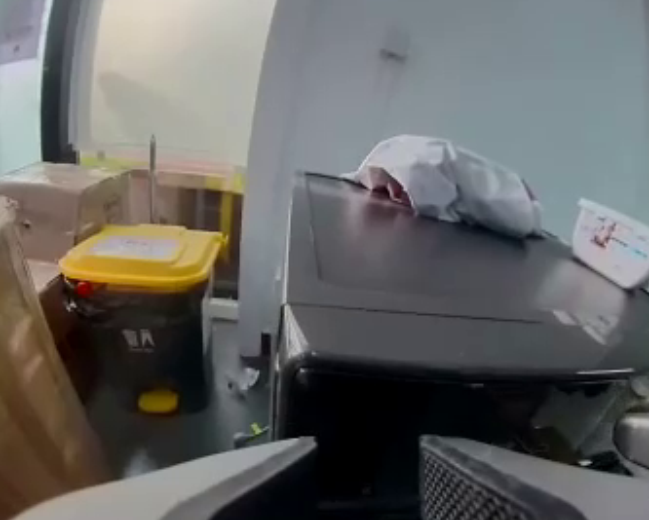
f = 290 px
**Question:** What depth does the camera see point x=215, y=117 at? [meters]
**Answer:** 1.081 m

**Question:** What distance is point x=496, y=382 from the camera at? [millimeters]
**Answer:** 107 mm

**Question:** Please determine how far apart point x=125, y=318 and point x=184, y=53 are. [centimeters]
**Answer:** 97.3 cm

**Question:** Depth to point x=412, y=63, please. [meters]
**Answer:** 0.804 m

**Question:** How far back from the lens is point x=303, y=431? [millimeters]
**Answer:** 119 mm

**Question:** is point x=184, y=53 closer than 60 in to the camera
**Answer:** yes

